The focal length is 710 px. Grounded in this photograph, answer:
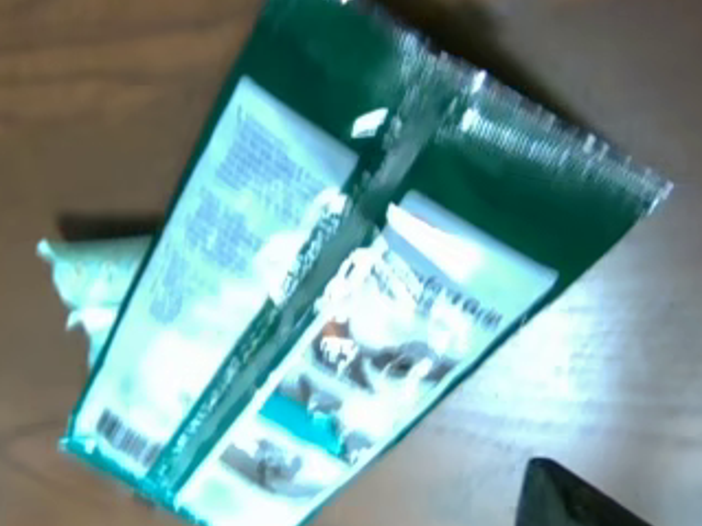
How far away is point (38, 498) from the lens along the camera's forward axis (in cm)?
49.2

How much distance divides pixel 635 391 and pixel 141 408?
0.217m

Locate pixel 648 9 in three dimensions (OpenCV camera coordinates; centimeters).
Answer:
(8.3, -7.2, 21.6)

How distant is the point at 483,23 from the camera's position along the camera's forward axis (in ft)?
0.765

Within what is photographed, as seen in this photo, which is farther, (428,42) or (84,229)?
(84,229)

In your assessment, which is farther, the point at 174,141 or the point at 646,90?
the point at 174,141

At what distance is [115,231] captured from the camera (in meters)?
0.338

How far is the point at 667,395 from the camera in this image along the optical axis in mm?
270

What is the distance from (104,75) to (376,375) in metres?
0.172

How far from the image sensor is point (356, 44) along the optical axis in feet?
0.748

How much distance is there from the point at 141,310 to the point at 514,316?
0.155m

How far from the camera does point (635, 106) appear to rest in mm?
229

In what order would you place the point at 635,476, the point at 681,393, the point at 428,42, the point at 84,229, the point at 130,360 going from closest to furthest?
1. the point at 428,42
2. the point at 681,393
3. the point at 635,476
4. the point at 130,360
5. the point at 84,229

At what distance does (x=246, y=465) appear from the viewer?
13.51 inches

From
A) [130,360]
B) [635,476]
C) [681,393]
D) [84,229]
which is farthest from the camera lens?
[84,229]

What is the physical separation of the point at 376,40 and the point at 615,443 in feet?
0.581

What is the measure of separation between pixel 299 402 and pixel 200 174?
10.9 centimetres

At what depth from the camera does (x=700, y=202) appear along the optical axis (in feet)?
0.772

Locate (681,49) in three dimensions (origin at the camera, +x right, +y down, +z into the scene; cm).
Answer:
(9.3, -6.1, 21.8)

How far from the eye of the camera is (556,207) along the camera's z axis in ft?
0.785

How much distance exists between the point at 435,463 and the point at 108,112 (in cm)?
21.4

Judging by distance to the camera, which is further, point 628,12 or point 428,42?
point 428,42

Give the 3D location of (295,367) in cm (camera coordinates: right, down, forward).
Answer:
(-2.4, 4.3, 29.6)
